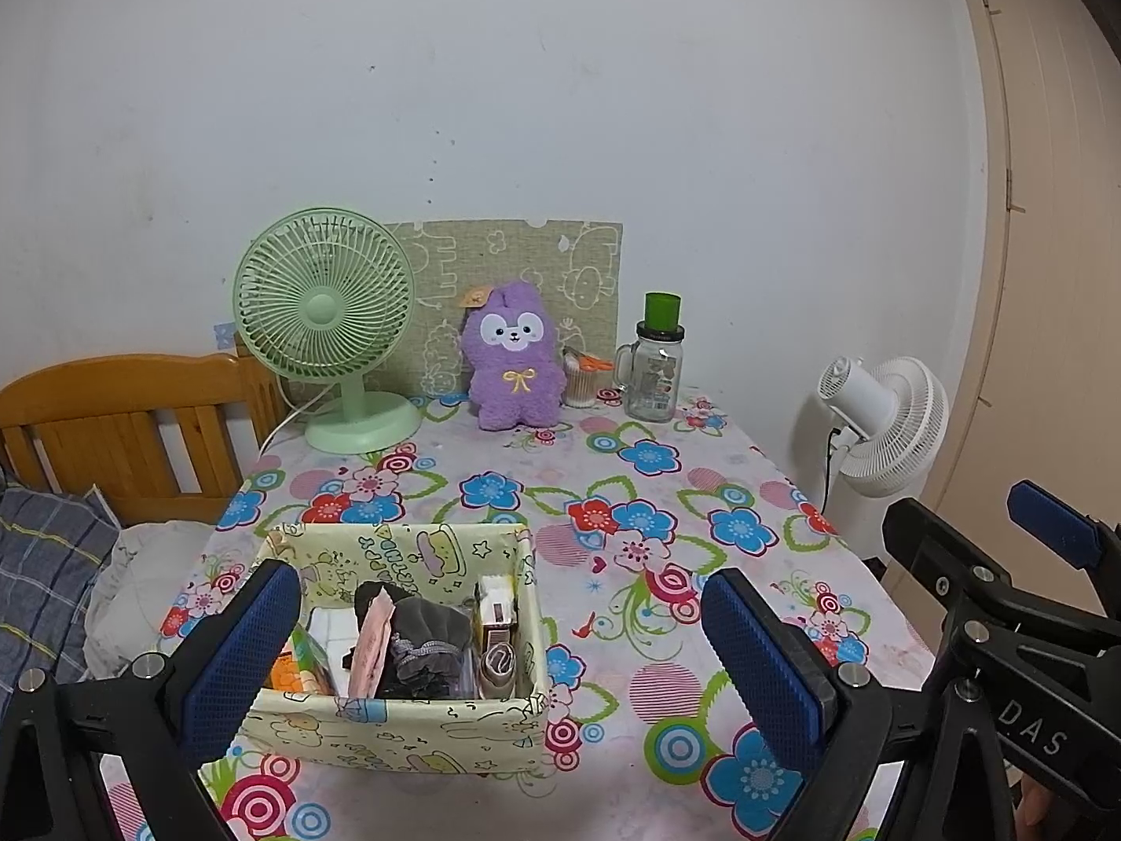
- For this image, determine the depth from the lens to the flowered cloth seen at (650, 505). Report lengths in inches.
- That's 20.6in.
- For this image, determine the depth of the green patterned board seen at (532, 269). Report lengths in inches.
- That's 29.1in.
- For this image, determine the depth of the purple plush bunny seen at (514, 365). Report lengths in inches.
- That's 26.6in.
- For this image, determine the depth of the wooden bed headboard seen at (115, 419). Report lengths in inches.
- That's 28.8in.
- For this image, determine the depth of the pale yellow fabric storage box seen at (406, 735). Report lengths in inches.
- That's 8.9in.
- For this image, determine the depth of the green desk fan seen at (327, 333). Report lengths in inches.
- That's 20.6in.
